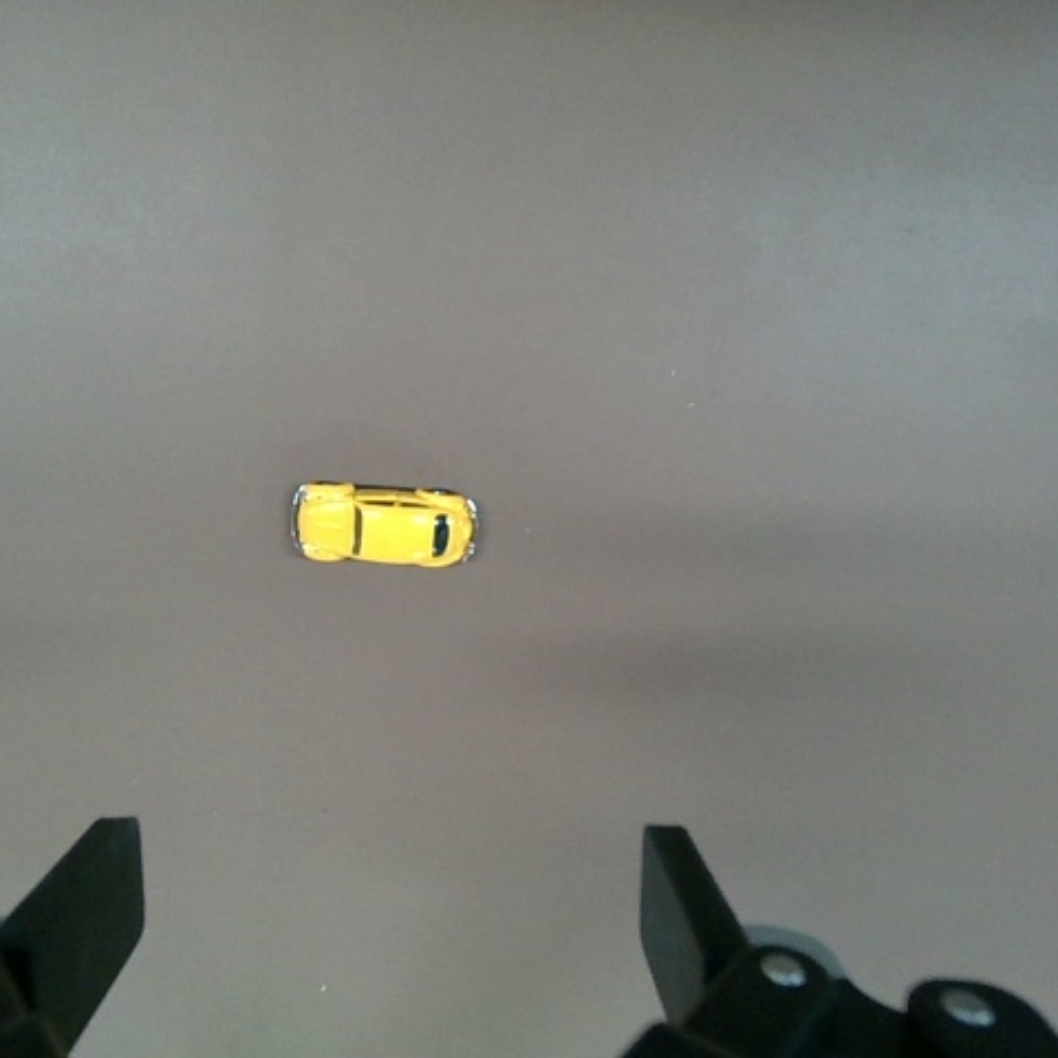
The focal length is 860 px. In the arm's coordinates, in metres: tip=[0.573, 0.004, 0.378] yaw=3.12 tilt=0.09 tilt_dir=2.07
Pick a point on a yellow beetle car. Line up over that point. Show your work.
Yellow beetle car: at (373, 523)
Spot straight below the gripper: (403, 521)
Error right in the picture ≈ -0.018 m
Error up in the picture ≈ 0.000 m
Picture right, in the arm's axes = (cos(yaw), sin(yaw)) = (cos(3.12), sin(3.12)) = (-1.000, 0.022)
Picture up, in the arm's axes = (-sin(yaw), cos(yaw)) = (-0.022, -1.000)
Move = error right · picture right + error up · picture up = -0.018 · (-1.000, 0.022) + 0.000 · (-0.022, -1.000) = (0.018, 0.000) m
New position = tip + move = (0.573, 0.004) + (0.018, 0.000) = (0.591, 0.004) m
Length of the move = √(0.018² + 0.000²) = 0.018 m
Lined up before the move (within 0.02 m)? 0.018 < 0.02, so yes
